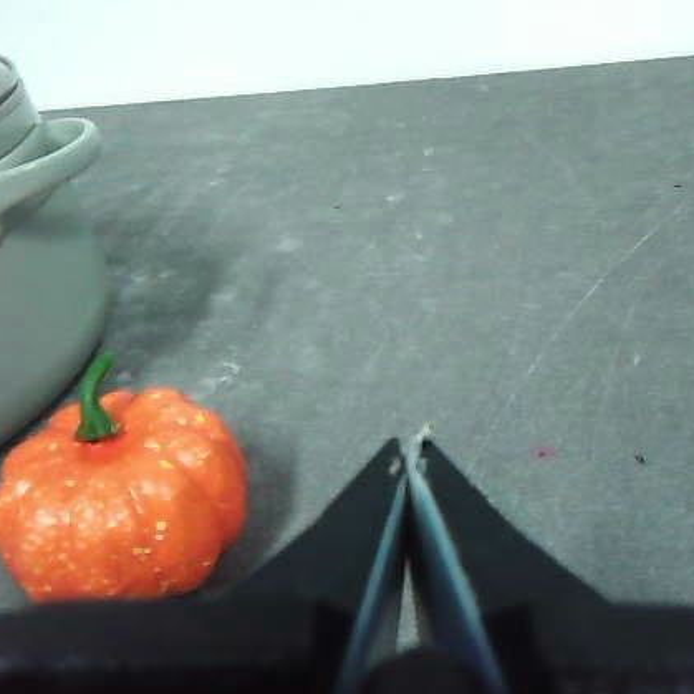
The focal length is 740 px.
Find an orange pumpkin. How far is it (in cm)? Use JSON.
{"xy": [121, 501], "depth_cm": 23.5}
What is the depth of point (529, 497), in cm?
27.9
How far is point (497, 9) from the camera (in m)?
0.711
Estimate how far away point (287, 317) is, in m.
0.406
